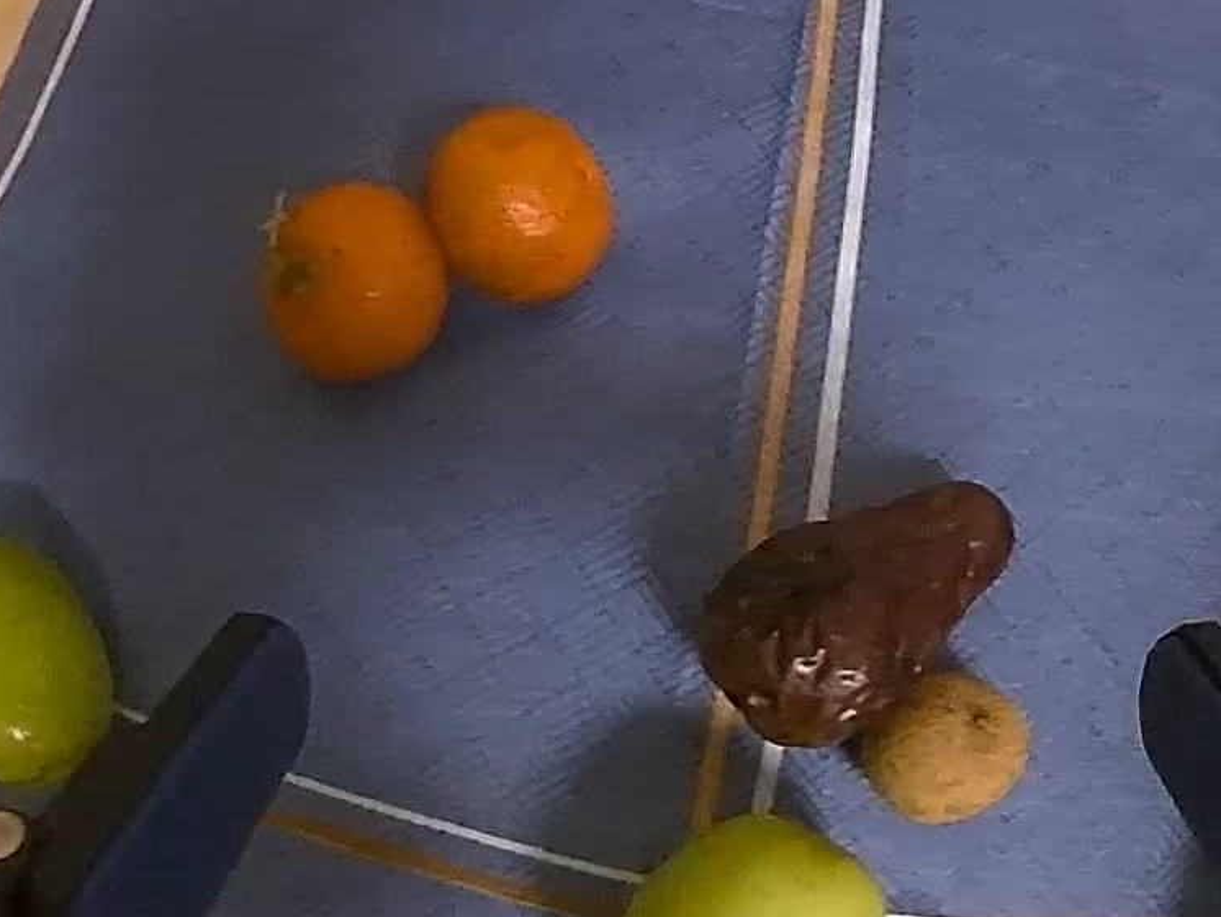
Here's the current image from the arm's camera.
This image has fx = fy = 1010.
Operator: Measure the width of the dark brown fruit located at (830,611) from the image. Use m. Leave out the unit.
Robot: 0.029
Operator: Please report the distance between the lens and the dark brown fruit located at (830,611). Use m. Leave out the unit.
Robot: 0.142
